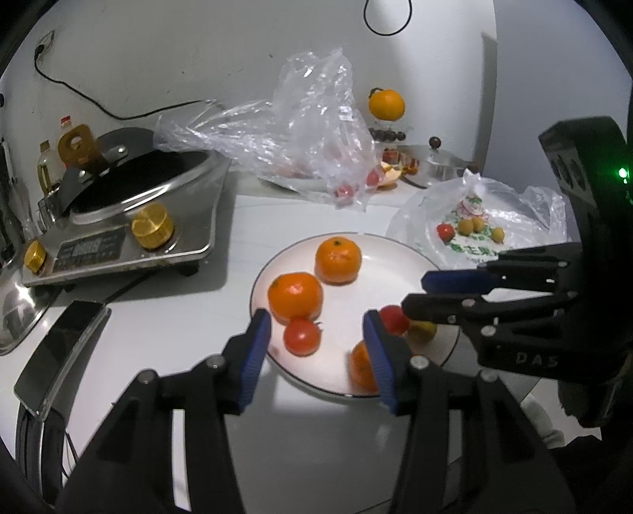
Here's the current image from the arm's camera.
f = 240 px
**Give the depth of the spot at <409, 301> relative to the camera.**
14.4 cm

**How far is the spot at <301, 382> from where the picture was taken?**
13.4 cm

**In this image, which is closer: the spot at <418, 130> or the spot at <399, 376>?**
the spot at <399, 376>

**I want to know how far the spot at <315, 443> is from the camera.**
12.6 cm

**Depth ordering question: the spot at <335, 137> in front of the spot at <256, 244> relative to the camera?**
no

